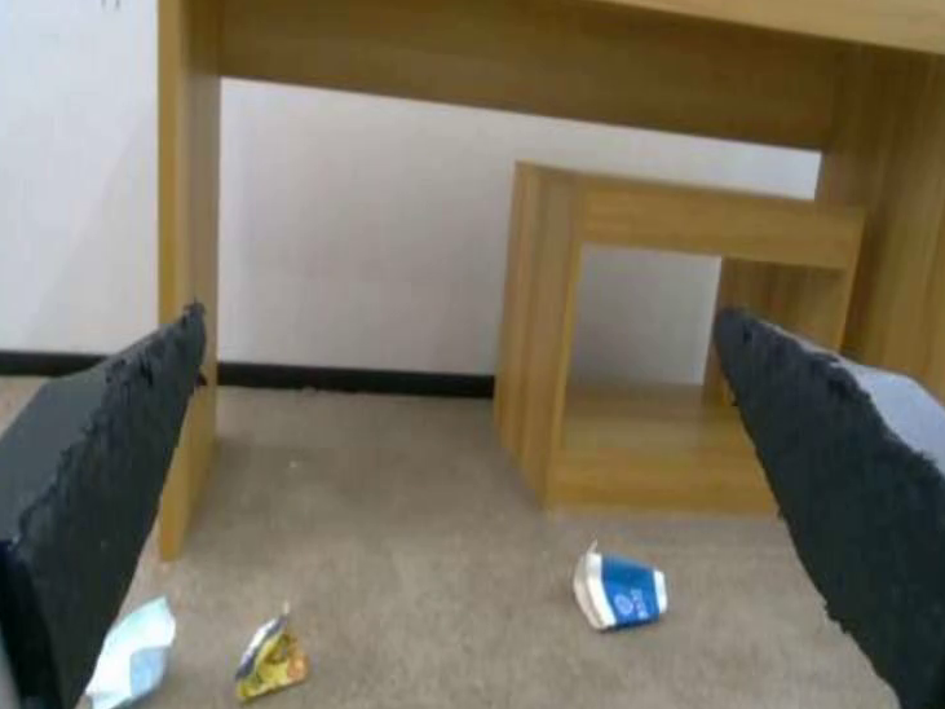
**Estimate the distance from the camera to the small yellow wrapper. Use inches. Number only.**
29.1

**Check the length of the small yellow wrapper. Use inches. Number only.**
3.1

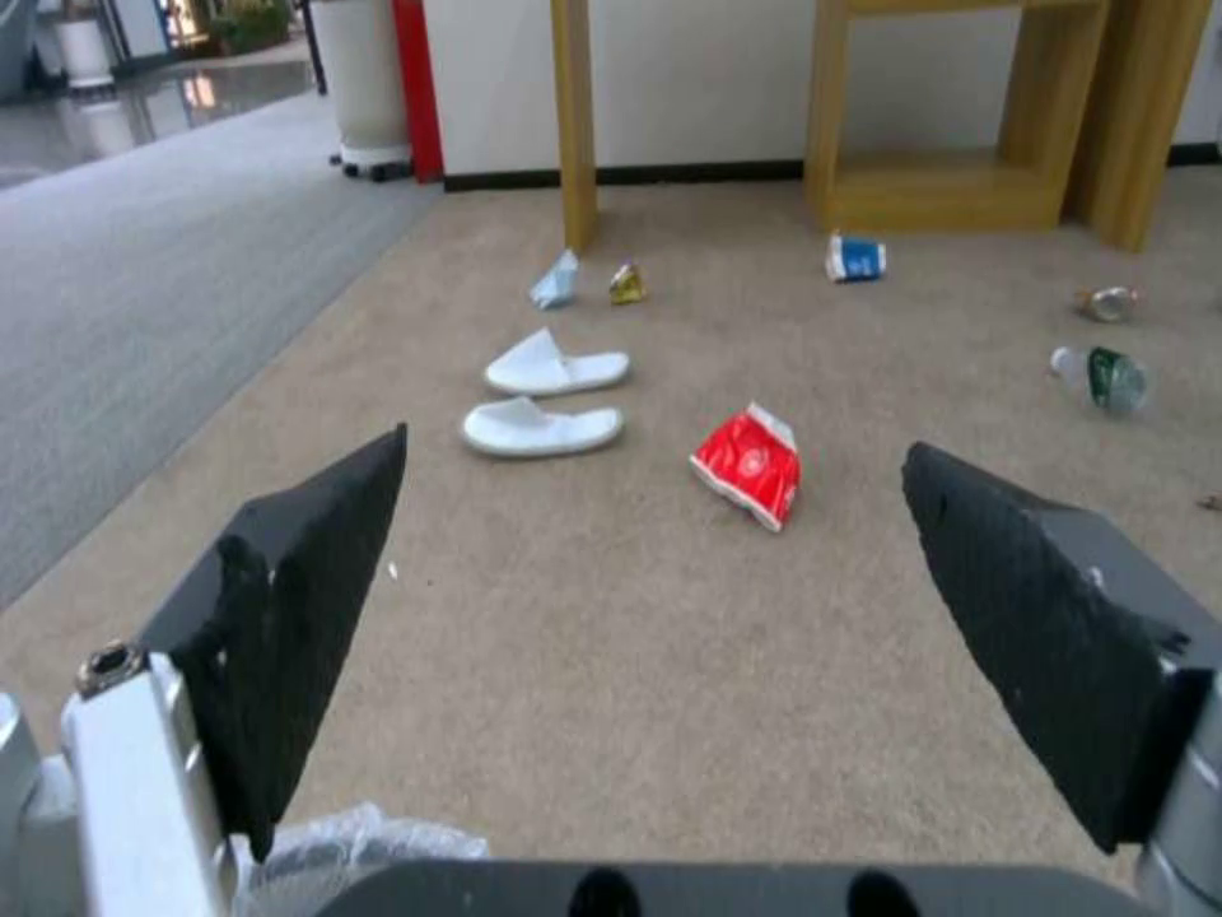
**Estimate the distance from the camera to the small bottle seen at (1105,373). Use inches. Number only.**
36.0

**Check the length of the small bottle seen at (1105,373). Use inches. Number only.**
6.4

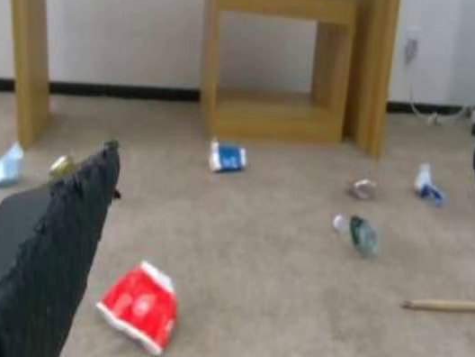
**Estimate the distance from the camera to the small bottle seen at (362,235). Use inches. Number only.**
42.9

